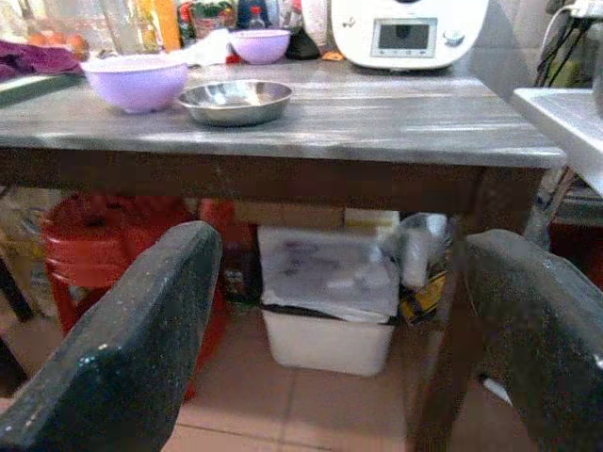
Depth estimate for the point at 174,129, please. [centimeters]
About 48.9 centimeters.

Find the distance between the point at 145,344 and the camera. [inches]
Close to 2.4 inches.

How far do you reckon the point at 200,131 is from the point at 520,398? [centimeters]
46.1 centimeters

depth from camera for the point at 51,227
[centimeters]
81.4 centimeters or so.

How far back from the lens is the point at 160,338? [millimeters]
Its depth is about 66 millimeters.

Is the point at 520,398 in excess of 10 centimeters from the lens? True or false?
false

